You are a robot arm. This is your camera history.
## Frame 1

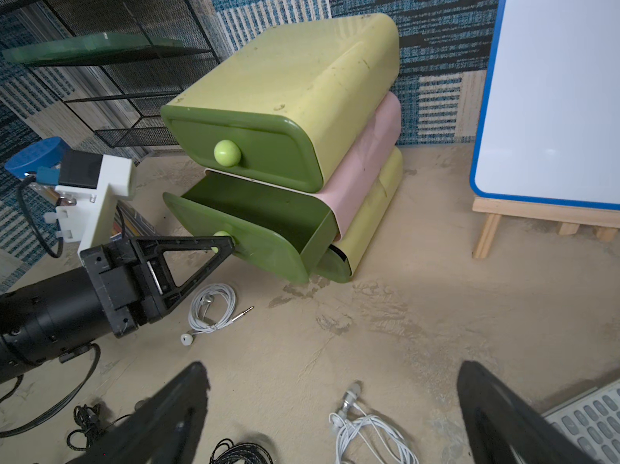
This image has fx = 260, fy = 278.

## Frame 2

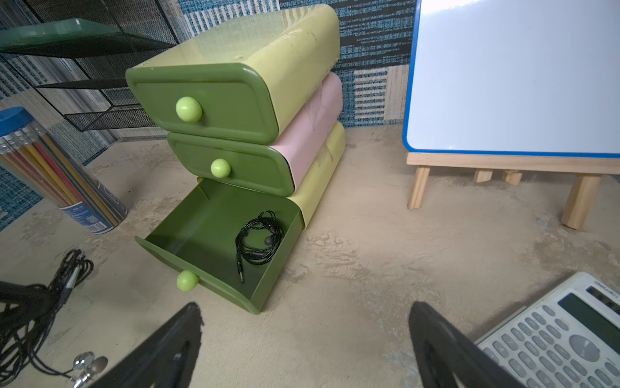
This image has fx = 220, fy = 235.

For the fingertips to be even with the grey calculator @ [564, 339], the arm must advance 6 cm.
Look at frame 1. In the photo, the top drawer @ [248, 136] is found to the left of the gripper.
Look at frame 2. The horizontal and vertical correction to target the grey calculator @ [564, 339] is 23 cm to the right and 11 cm down.
